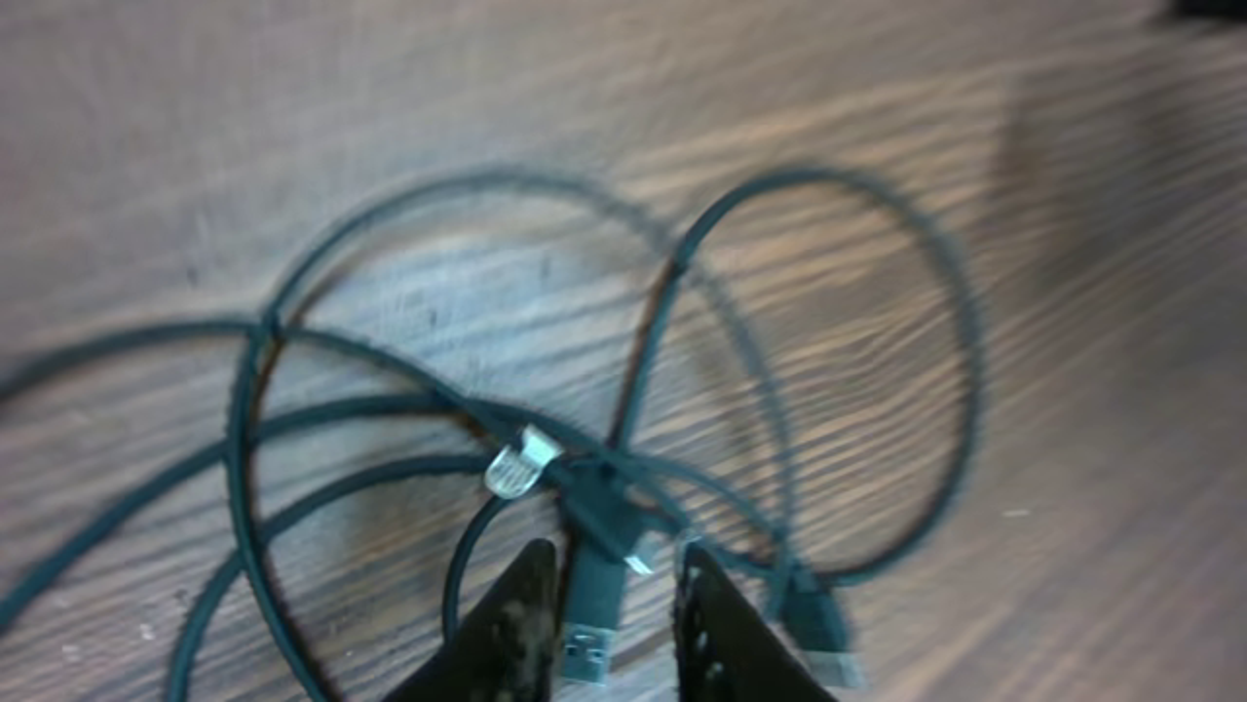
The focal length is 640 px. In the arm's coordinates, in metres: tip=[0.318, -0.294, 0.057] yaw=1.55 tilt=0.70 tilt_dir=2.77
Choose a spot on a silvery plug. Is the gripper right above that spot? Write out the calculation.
Silvery plug: pixel (519, 468)
Spot straight below the gripper: (549, 538)
Gap right in the image: about -0.010 m
Gap up in the image: about 0.017 m
Image right, in the arm's axes = (cos(yaw), sin(yaw)) = (cos(1.55), sin(1.55)) = (0.021, 1.000)
Image up, in the arm's axes = (-sin(yaw), cos(yaw)) = (-1.000, 0.021)
Move = gap right * image right + gap up * image up = -0.010 * (0.021, 1.000) + 0.017 * (-1.000, 0.021) = (-0.017, -0.010) m
Target = tip + move = (0.318, -0.294) + (-0.017, -0.010) = (0.301, -0.304) m
Distance to move = sqrt((-0.017)^2 + (-0.010)^2) = 0.01972 m
Lined up (within 0.02 m)? 0.01972 < 0.02, so yes
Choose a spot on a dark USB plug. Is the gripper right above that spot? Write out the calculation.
Dark USB plug: pixel (583, 628)
Spot straight below the gripper: (549, 538)
Gap right in the image: about 0.006 m
Gap up in the image: about -0.019 m
Image right, in the arm's axes = (cos(yaw), sin(yaw)) = (cos(1.55), sin(1.55)) = (0.021, 1.000)
Image up, in the arm's axes = (-sin(yaw), cos(yaw)) = (-1.000, 0.021)
Move = gap right * image right + gap up * image up = 0.006 * (0.021, 1.000) + (-0.019) * (-1.000, 0.021) = (0.019, 0.006) m
Target = tip + move = (0.318, -0.294) + (0.019, 0.006) = (0.337, -0.288) m
Distance to move = sqrt(0.019^2 + 0.006^2) = 0.01992 m
Lined up (within 0.02 m)? 0.01992 < 0.02, so yes
